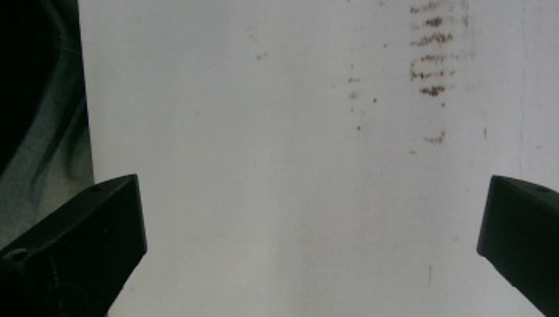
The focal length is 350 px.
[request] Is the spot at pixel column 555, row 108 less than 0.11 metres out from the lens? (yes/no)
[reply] No
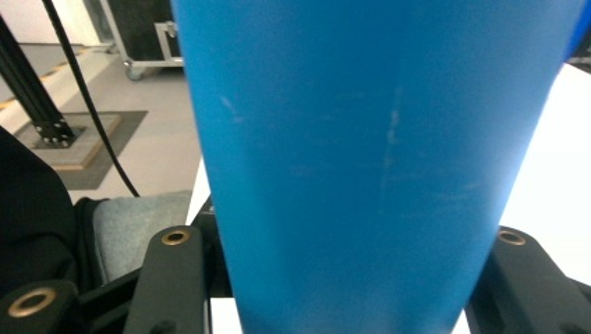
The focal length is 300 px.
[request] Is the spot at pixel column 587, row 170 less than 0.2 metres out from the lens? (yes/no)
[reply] No
